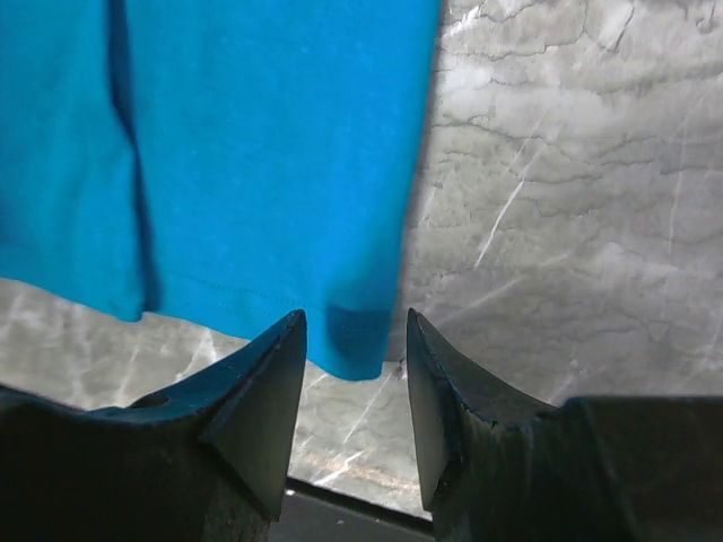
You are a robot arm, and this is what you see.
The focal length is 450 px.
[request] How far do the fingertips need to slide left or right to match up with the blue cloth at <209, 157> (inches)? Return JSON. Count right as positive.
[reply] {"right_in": -2.1}
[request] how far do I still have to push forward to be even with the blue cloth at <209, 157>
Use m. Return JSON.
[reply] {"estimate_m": 0.051}
